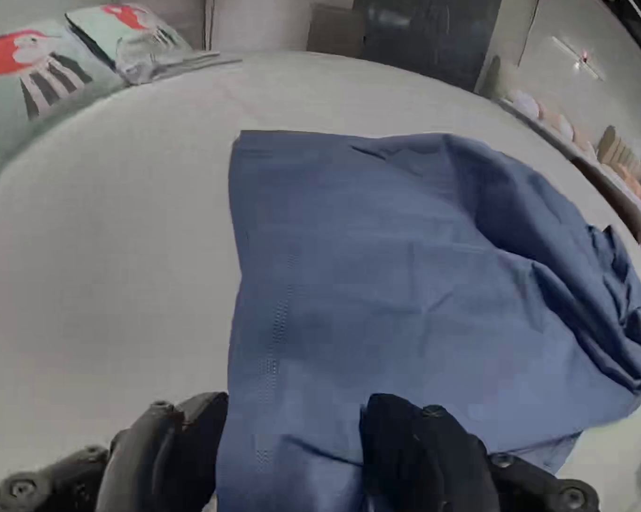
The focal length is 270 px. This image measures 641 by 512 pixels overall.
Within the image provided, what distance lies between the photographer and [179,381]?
3.86 inches

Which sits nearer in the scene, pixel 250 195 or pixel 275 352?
pixel 275 352

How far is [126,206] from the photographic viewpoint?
0.17m

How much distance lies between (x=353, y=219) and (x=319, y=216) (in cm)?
2.6

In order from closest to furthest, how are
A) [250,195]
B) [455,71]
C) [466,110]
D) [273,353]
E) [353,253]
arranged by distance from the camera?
[273,353] < [353,253] < [250,195] < [466,110] < [455,71]

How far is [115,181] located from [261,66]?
1.974ft

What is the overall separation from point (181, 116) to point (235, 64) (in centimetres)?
46.8

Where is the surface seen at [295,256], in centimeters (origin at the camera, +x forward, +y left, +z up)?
(17.7, 1.6, 0.0)

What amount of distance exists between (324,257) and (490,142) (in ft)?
1.53

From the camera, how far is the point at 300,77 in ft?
1.67

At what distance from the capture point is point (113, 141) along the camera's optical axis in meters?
0.24

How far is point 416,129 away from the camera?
1.172 feet

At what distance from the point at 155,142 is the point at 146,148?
0.01 meters

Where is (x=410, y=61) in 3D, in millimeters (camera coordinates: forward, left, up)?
(2199, -932, 2005)

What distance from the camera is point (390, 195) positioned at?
0.682 ft

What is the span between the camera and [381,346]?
13.8 cm

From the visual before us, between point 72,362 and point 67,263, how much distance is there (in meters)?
0.08

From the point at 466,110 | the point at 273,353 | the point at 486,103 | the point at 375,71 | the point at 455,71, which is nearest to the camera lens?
the point at 273,353

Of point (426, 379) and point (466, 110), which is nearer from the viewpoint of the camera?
point (426, 379)

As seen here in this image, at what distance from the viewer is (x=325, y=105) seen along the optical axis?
14.28 inches

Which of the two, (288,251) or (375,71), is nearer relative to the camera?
(288,251)

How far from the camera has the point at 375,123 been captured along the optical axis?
338 mm

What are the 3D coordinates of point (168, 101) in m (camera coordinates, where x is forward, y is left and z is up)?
(0.347, 0.242, 0.263)
